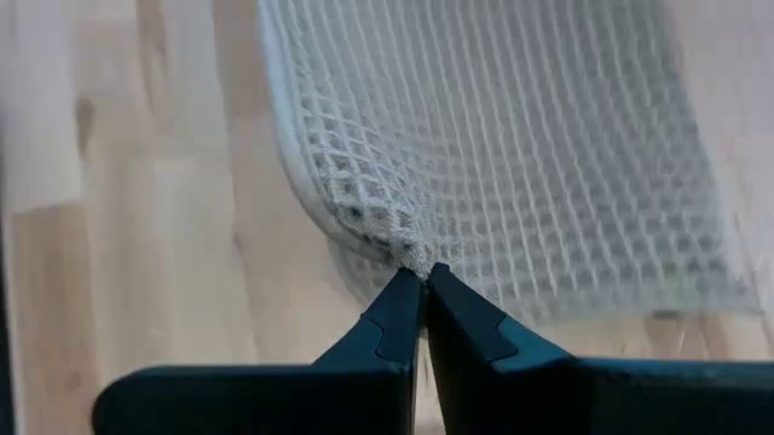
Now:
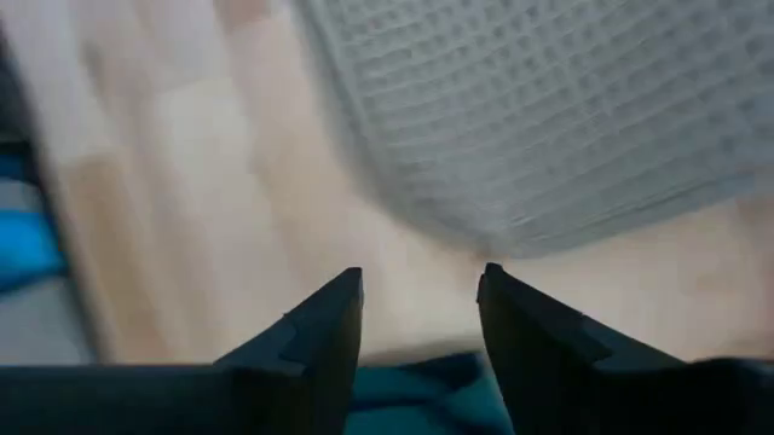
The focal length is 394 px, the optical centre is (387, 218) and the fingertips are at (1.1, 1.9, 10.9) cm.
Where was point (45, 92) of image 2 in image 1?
[19, 144]
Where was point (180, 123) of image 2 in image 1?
[166, 191]
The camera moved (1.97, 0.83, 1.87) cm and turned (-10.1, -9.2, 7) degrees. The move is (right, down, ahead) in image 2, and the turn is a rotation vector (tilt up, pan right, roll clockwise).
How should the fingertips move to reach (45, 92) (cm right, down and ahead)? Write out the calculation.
In image 1: (19, 144)
Lens distortion: small
Corrected for the turn = (19, 144) rotated by (10.1, 9.2, -7) degrees = (103, 122)
Shift in x = 103 − 45 = 58 px
Pixels from centre = 103 − 387 = -284 px
Depth = (focal length × move right − pixels from centre × move ahead) / shift = (394 × 1.97 − (-284) × 1.87) / 58 = (776.18 − (-531.08)) / 58 = 1307.26 / 58 = 22.5 cm
Right of the camera ≈ -19.8 cm
Down from the camera ≈ -7.3 cm
Offset = (right, down, depth) − fingertips = (-19.8, -7.3, 22.5) − (1.1, 1.9, 10.9) = (-20.9, -9.2, 11.6) cm
Is that point where the fingertips would close? no
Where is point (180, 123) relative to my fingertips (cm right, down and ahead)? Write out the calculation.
In image 1: (166, 191)
Lens distortion: small
Corrected for the turn = (166, 191) rotated by (10.1, 9.2, -7) degrees = (234, 147)
Shift in x = 234 − 180 = 54 px
Pixels from centre = 234 − 387 = -153 px
Depth = (focal length × move right − pixels from centre × move ahead) / shift = (394 × 1.97 − (-153) × 1.87) / 54 = (776.18 − (-286.11)) / 54 = 1062.29 / 54 = 19.7 cm
Right of the camera = (x − centre x) × depth / focal length = (180 − 387) × 19.7 / 394 = -10.3 cm
Down from the camera = (y − centre y) × depth / focal length = (123 − 218) × 19.7 / 394 = -4.8 cm
Offset = (right, down, depth) − fingertips = (-10.3, -4.8, 19.7) − (1.1, 1.9, 10.9) = (-11.4, -6.7, 8.8) cm
Is that point where the fingertips would close? no
